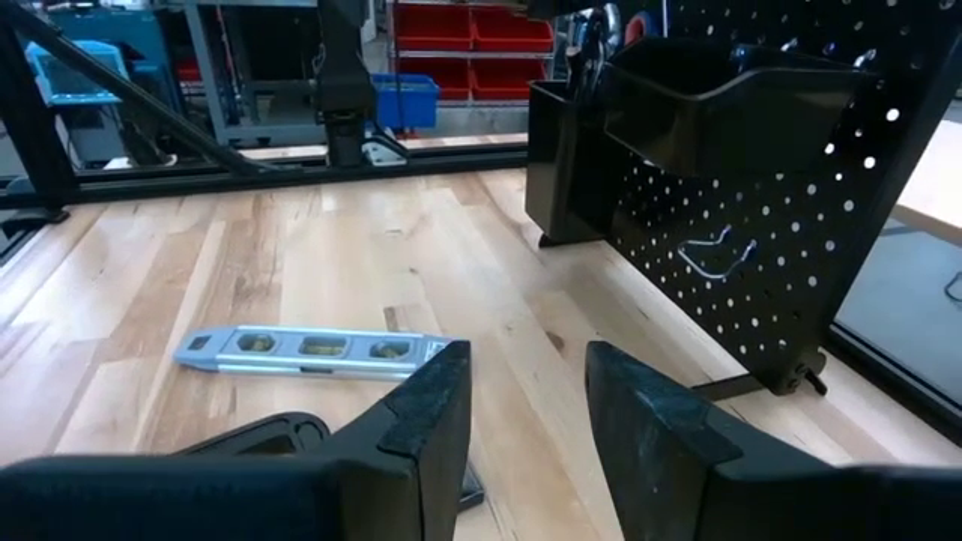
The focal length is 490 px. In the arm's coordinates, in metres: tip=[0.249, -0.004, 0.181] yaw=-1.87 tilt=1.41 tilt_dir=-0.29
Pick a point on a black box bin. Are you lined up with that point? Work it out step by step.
Black box bin: pixel (738, 104)
Where the gripper would land, going straight down: below the picture
Error right in the picture ~ 0.111 m
Error up in the picture ~ 0.155 m
Picture right, in the arm's axes = (cos(yaw), sin(yaw)) = (cos(-1.87), sin(-1.87)) = (-0.295, -0.956)
Picture up, in the arm's axes = (-sin(yaw), cos(yaw)) = (0.956, -0.295)
Move = error right * picture right + error up * picture up = 0.111 * (-0.295, -0.956) + 0.155 * (0.956, -0.295) = (0.115, -0.152) m
New position = tip + move = (0.249, -0.004) + (0.115, -0.152) = (0.364, -0.156) m
Distance to move = sqrt(0.115**2 + (-0.152)**2) = 0.191 m
Lined up (within 0.02 m)? 0.191 >= 0.02, so no
